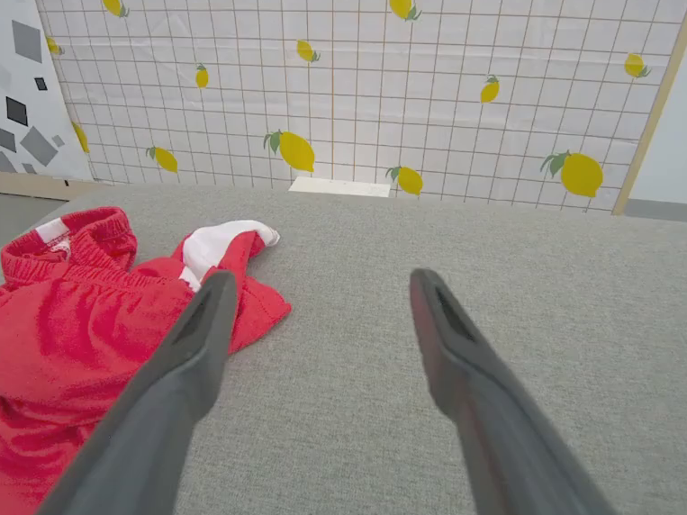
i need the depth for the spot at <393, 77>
32.5 inches

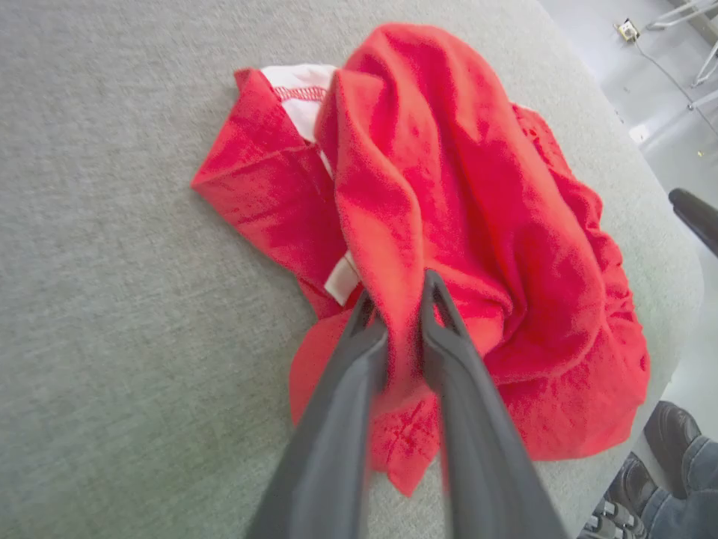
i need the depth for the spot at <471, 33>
11.1 inches

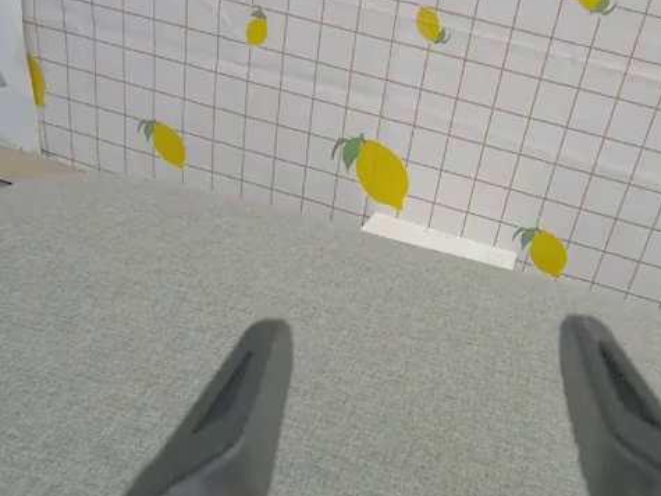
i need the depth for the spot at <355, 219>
38.1 inches

